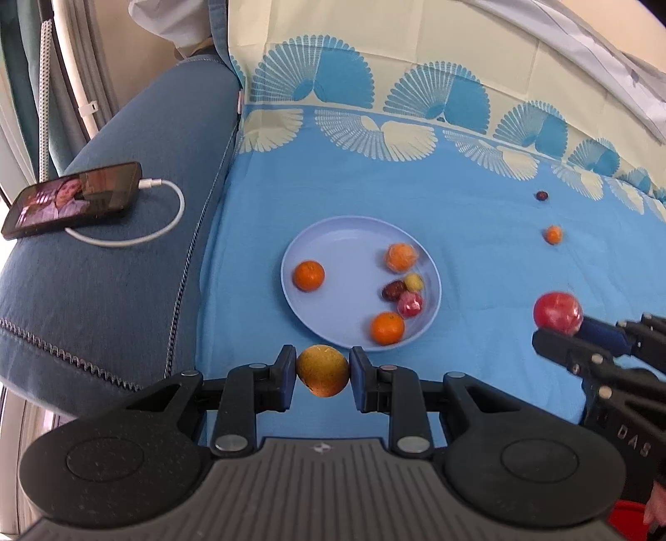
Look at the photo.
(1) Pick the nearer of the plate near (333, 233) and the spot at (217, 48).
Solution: The plate near (333, 233)
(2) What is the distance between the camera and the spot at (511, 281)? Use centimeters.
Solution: 41.5 centimeters
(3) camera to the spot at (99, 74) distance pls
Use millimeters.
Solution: 582 millimeters
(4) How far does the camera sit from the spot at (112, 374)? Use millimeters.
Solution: 190 millimeters
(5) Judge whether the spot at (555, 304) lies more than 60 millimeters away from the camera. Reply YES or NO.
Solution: YES
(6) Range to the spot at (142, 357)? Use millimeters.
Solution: 226 millimeters
